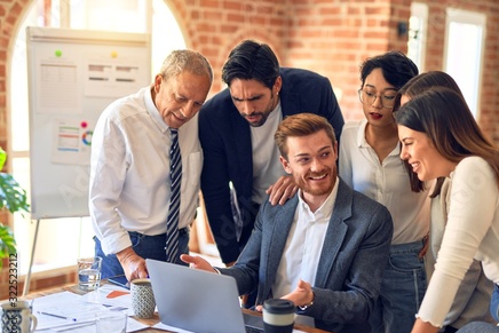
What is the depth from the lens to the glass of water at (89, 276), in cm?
215.0
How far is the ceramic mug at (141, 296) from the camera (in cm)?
194.2
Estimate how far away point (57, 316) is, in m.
1.950
